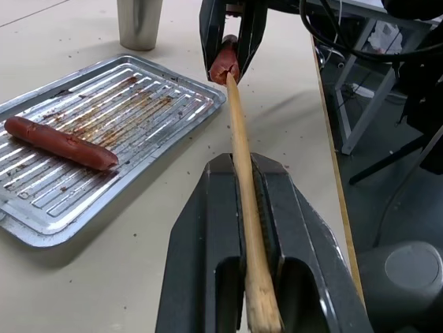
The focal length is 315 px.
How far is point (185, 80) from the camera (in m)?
0.35
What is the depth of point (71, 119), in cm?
27.0
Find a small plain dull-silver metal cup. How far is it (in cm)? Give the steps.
Position in the image: (140, 10)
Edges: (117, 9), (160, 5)
Size in the image = sqrt((160 - 117)^2 + (9 - 5)^2) = 43 px
Actual size ≈ 5.4 cm
Distance from the camera = focal length * actual size / size in the image = 315 * 5.4 / 43 = 39.6 cm
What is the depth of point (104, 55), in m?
0.38
